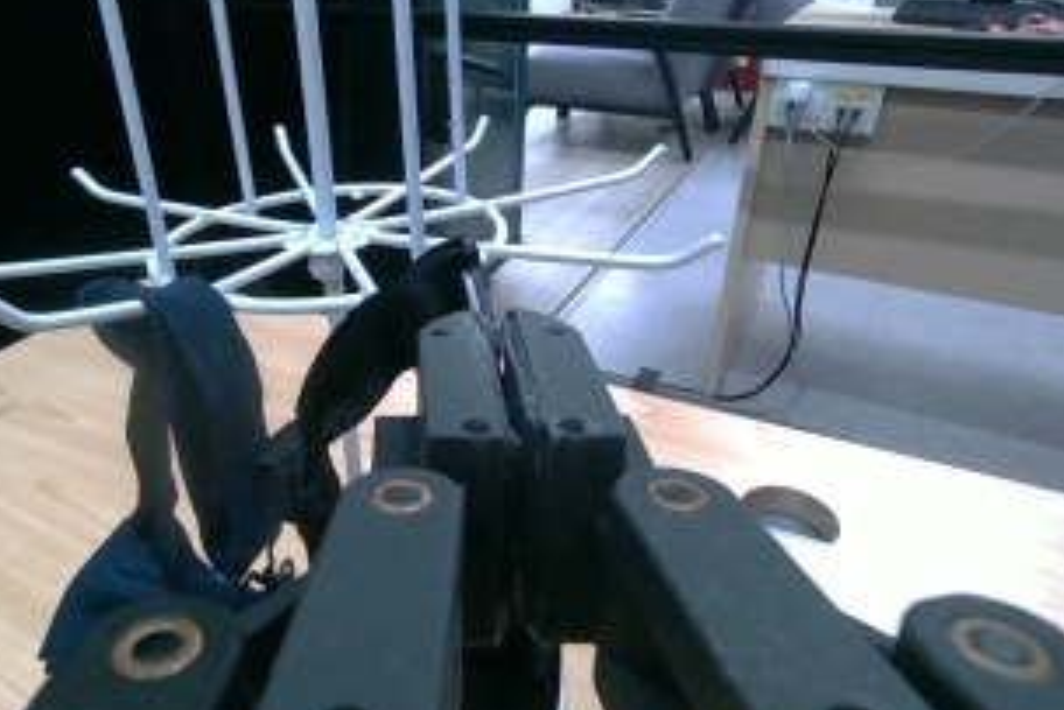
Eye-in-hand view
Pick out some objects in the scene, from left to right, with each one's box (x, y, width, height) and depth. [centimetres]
dark blue cloth: [42, 276, 238, 396], 16.8 cm
white power socket: [766, 80, 116, 56], 126.0 cm

